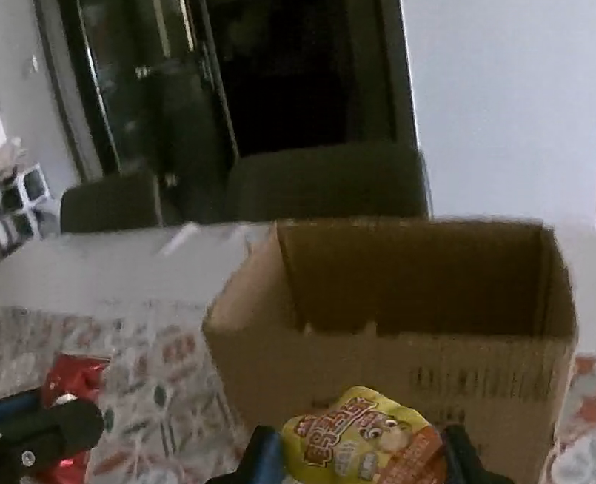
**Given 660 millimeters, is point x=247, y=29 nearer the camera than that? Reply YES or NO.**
NO

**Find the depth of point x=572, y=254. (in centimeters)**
52.8 centimeters

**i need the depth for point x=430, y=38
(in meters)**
1.216 meters

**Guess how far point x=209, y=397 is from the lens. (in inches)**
17.4 inches

